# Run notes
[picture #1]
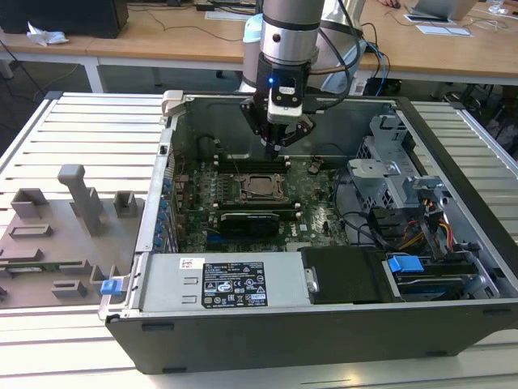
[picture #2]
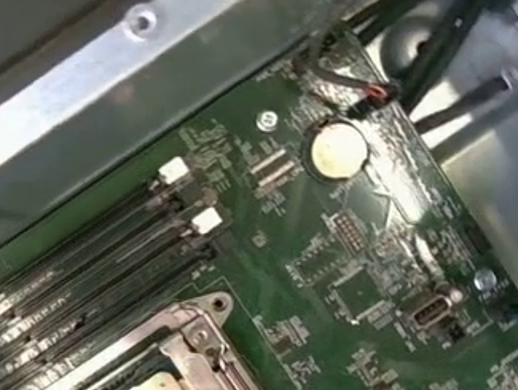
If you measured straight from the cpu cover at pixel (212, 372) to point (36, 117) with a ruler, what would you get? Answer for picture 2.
Somewhere around 6.3in.
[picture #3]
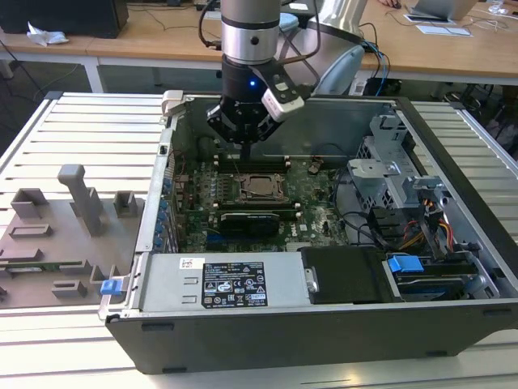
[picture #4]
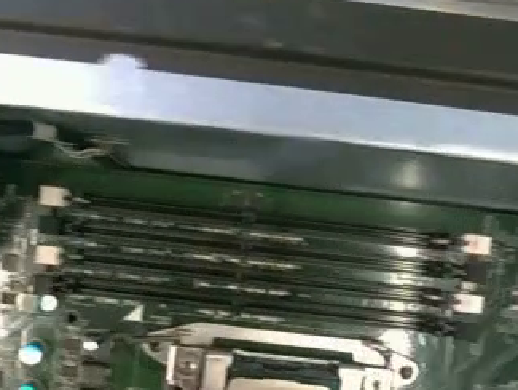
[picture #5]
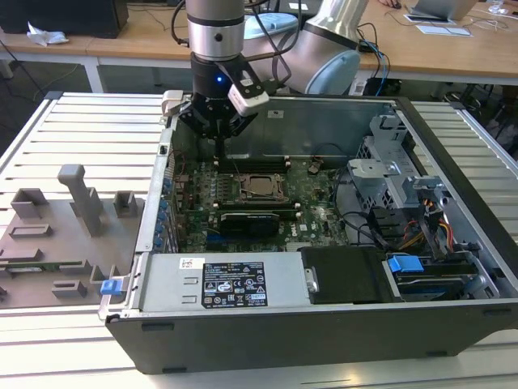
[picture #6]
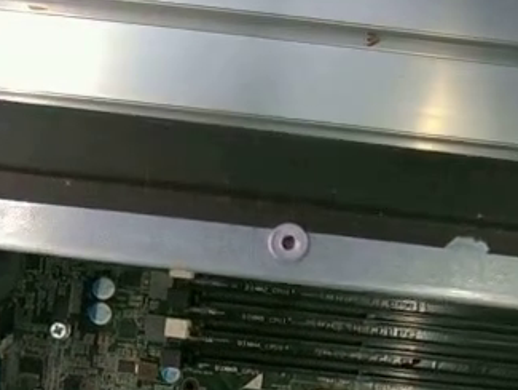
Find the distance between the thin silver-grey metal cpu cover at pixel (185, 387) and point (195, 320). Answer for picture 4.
Best guess: 1.0in.
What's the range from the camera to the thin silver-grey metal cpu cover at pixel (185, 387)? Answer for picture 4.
Around 8.9in.
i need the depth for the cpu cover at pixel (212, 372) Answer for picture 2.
Around 8.9in.
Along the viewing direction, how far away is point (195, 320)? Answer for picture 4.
Looks like 9.1in.
